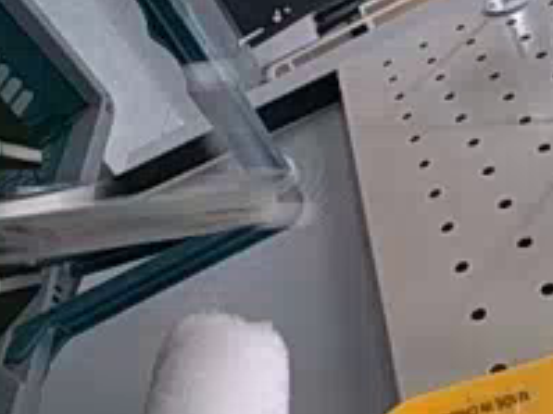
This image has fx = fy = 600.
the surface at (x=376, y=37) camera distance: 52.3 cm
the surface at (x=476, y=162) depth (from camera): 31.7 cm
farther target (the surface at (x=304, y=409), the surface at (x=315, y=240)): the surface at (x=315, y=240)
distance the surface at (x=443, y=156) to the surface at (x=304, y=409): 15.6 cm
the surface at (x=454, y=31) depth estimate: 44.0 cm
